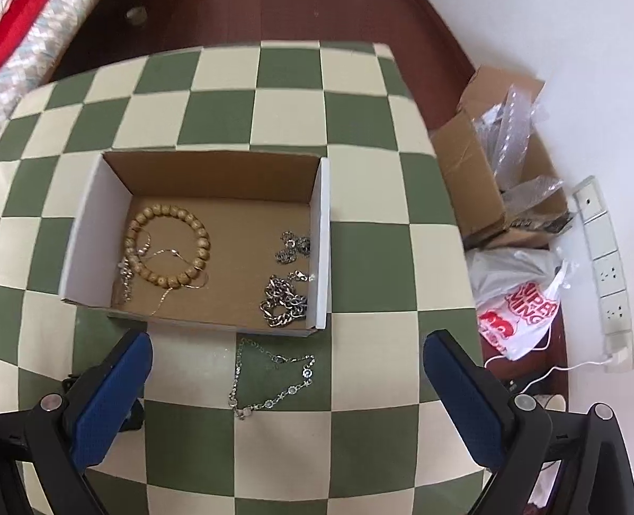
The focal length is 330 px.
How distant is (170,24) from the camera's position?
0.936m

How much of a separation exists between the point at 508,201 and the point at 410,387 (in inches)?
25.96

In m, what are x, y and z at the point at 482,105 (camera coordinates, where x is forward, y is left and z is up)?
(0.690, -0.432, 0.375)

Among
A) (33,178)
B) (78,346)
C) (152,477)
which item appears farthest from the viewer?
(33,178)

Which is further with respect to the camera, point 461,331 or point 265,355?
point 461,331

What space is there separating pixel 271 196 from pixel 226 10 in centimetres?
120.3

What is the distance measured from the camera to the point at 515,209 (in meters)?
0.678

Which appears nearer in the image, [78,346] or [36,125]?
[78,346]

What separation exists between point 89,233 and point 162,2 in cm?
144.2

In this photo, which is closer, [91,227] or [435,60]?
[91,227]

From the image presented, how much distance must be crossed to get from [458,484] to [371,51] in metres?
0.493

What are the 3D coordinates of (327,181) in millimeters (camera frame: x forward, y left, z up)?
(213, -7, 50)

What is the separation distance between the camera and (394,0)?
44.34 inches

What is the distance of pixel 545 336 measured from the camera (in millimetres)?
665

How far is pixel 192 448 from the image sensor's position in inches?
8.34

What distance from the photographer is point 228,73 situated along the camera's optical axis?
321mm

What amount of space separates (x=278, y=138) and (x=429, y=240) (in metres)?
0.173

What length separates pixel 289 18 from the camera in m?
0.990

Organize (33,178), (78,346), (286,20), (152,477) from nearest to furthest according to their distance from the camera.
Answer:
(152,477) → (78,346) → (33,178) → (286,20)

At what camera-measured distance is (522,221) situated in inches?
24.74

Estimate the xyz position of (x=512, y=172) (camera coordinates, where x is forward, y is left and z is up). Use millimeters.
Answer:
(731, -522, 212)

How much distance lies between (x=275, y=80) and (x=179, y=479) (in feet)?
1.320

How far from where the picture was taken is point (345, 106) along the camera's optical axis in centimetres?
32.1
